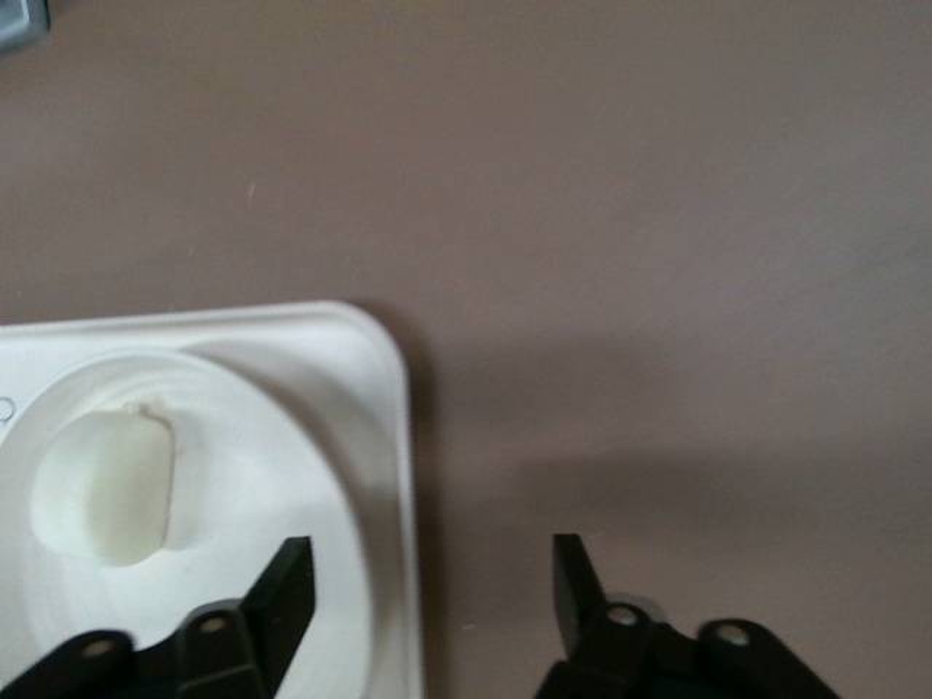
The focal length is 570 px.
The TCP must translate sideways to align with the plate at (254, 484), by 3.2 inches to the left.
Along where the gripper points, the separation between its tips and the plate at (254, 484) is 3.2 inches.
